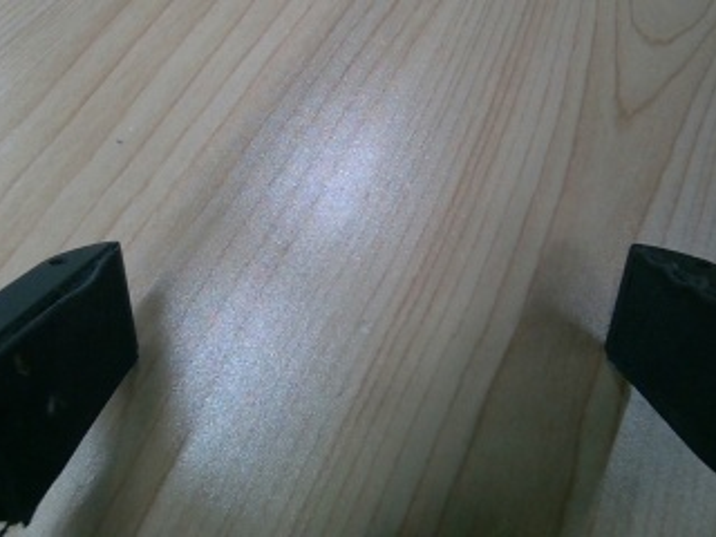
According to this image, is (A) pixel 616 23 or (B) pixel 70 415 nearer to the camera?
(B) pixel 70 415

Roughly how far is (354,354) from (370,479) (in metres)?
0.023

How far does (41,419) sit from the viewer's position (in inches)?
2.43

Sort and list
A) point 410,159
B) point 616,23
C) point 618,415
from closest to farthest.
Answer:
point 618,415 → point 410,159 → point 616,23

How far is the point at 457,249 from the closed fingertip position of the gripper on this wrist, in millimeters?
18

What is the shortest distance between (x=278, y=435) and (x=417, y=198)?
0.192 feet

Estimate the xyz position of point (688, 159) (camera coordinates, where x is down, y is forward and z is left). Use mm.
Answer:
(-26, 118, -79)

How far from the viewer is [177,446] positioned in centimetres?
8.8

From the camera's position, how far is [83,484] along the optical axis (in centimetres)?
8.5

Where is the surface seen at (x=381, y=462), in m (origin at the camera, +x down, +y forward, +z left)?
(0.035, 0.089, -0.004)

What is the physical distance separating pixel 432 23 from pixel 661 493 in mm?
120

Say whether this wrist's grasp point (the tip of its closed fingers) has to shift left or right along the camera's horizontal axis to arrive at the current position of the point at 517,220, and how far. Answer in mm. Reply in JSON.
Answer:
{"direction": "right", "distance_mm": 30}

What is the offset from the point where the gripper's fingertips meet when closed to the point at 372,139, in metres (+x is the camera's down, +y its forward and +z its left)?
(-0.033, 0.004, 0.002)

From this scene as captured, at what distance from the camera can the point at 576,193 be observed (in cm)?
11.3

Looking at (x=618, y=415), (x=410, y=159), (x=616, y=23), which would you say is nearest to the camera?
(x=618, y=415)

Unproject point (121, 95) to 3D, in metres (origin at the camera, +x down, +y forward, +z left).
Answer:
(-0.043, 0.118, 0.059)

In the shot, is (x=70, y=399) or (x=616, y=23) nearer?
(x=70, y=399)

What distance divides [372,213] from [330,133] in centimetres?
2.4

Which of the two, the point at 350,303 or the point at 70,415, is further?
the point at 350,303

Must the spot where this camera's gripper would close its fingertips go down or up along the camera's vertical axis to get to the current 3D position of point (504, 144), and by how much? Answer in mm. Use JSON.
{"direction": "up", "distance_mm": 32}

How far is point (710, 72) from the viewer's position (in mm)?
129

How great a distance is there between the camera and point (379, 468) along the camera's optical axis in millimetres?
88

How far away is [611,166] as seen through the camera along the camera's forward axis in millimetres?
117

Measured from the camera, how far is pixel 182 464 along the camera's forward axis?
0.087 m

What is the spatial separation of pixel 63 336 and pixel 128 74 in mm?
82

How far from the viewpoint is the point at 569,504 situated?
88 millimetres
